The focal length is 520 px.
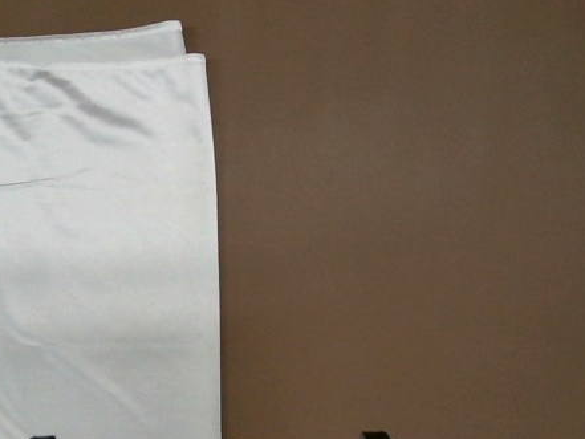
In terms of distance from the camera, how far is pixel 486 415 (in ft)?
2.10

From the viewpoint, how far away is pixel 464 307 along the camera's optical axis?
0.63 meters

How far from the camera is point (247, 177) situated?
0.61 metres

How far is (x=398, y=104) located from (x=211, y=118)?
0.718 feet

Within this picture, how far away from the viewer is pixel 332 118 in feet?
2.02

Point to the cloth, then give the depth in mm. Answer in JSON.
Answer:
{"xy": [57, 200], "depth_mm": 592}

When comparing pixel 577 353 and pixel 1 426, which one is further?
pixel 577 353

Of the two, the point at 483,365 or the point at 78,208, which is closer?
the point at 78,208

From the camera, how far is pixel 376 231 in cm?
62.3

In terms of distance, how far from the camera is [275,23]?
608 mm

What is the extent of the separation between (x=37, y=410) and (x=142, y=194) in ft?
0.99

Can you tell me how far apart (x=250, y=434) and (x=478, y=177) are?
0.42 meters

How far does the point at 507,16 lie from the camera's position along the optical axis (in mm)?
628

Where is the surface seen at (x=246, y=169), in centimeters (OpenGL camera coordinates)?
(-5.6, 5.9, -60.9)

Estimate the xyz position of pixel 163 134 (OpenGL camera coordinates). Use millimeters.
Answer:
(-151, 99, -599)

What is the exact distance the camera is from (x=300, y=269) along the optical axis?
2.026ft

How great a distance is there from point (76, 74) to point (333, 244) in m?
0.36
